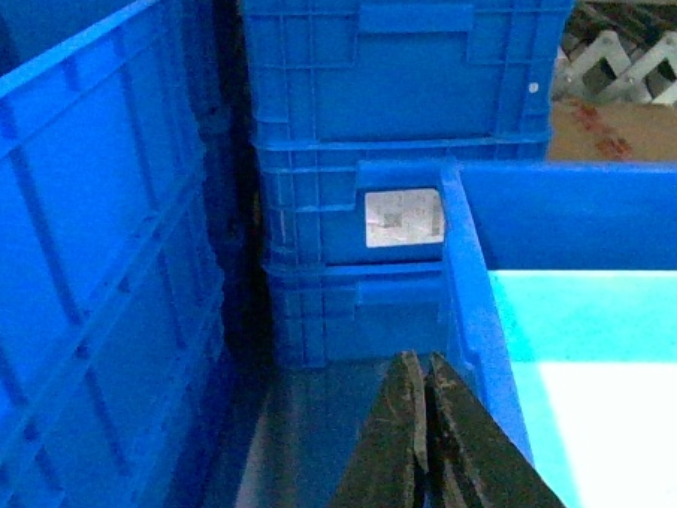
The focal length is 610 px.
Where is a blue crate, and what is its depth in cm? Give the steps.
Location: (441, 57)
Opposite edges: (245, 33), (556, 52)
Apparent span = sqrt((556 - 245)^2 + (52 - 33)^2) = 312 px
Real span: about 29.3 cm
Depth = focal length * real span / apparent span = 610 * 29.3 / 312 = 57.3 cm
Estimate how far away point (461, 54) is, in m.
0.57
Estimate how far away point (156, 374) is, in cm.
49.2
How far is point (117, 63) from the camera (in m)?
0.40
